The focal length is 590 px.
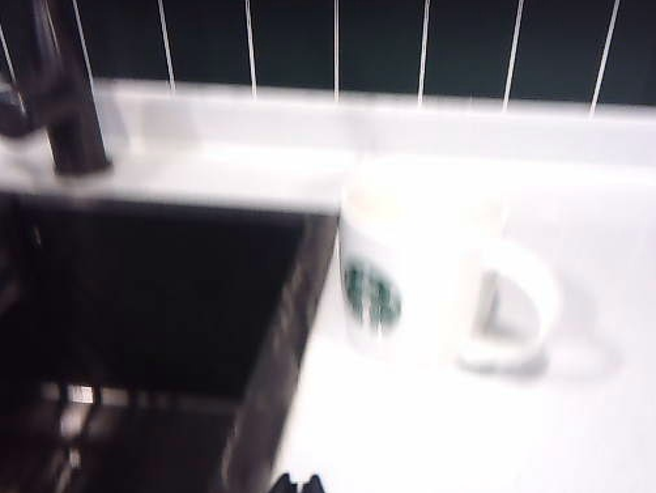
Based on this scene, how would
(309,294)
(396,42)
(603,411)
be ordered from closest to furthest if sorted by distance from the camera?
(603,411) < (309,294) < (396,42)

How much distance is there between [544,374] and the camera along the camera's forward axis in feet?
1.026

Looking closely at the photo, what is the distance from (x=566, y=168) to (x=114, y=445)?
47.1cm

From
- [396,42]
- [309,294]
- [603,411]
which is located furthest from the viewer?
[396,42]

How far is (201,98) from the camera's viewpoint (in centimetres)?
56.5

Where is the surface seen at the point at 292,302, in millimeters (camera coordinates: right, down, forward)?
(-22, 35, 366)

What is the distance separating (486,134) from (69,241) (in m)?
0.368

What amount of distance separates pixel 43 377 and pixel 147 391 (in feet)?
0.293

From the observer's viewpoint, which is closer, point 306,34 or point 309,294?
point 309,294

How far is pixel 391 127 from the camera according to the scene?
55.0cm

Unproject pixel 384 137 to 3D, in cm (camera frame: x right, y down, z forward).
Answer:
(5.3, -10.1, 55.6)

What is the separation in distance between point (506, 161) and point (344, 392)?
33.0 centimetres

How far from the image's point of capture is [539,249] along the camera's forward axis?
0.425 m

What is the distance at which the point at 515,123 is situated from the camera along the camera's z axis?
20.94 inches

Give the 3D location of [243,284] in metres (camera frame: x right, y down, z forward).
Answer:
(-0.068, 0.031, 0.484)

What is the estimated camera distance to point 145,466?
1.635 ft

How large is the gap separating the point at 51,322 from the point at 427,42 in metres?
0.404

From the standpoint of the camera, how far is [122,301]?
1.680 feet

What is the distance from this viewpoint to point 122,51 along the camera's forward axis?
1.839ft

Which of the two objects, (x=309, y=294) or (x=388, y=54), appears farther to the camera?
(x=388, y=54)

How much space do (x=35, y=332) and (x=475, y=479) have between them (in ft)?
1.354

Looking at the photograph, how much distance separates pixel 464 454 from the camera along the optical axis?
26.9cm
